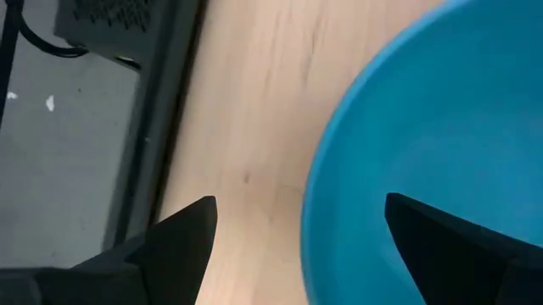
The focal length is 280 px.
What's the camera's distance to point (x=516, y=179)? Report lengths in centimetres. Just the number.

12

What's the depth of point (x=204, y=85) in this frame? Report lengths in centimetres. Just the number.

14

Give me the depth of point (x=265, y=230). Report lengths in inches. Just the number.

5

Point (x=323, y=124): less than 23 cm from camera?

yes

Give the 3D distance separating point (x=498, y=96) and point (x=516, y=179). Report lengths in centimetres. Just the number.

4

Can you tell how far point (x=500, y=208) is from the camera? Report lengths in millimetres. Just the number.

126

